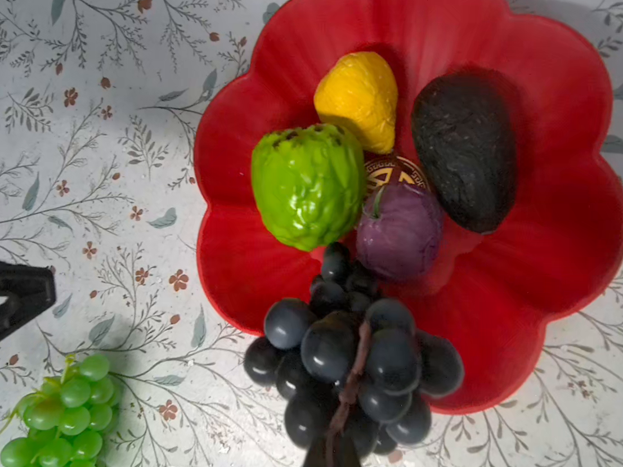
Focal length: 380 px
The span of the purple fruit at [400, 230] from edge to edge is 4.7 centimeters.
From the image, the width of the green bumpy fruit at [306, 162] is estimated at 6.7 centimeters.
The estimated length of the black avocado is 8.9 centimeters.
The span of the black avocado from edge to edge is 5.1 centimeters.
